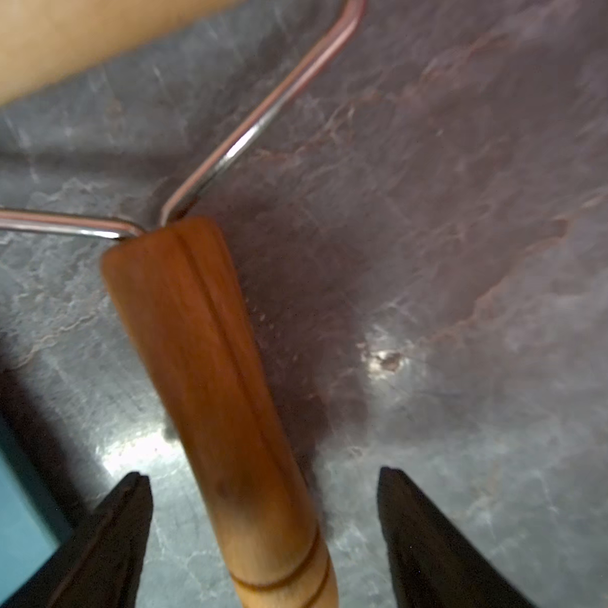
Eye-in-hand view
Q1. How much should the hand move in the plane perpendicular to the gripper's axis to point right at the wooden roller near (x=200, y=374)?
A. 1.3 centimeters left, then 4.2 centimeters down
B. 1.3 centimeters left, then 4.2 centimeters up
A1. B. 1.3 centimeters left, then 4.2 centimeters up

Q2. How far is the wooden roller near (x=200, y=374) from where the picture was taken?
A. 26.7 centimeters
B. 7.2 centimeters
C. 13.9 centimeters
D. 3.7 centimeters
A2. B. 7.2 centimeters

